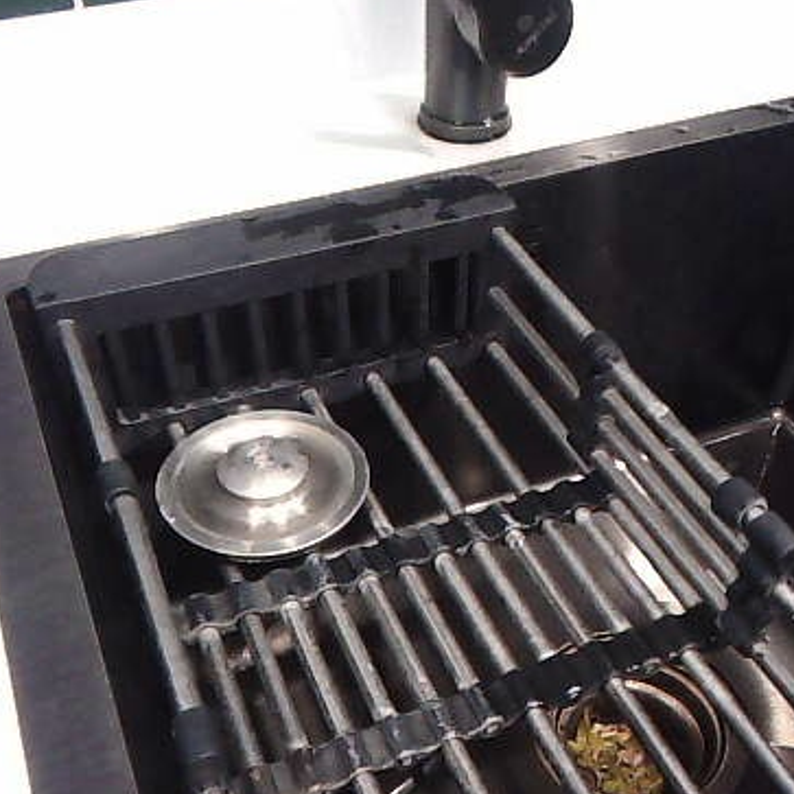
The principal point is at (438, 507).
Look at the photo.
1. xyz of the faucet relative to the camera, in cm, axes x right, y down, z forward.
(2.2, -19.9, 41.5)
2. so where's the round steel drain plug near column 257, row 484 relative to the camera? x, y, z please, in cm, axes x right, y down, z forward.
(-7.3, -0.9, 39.9)
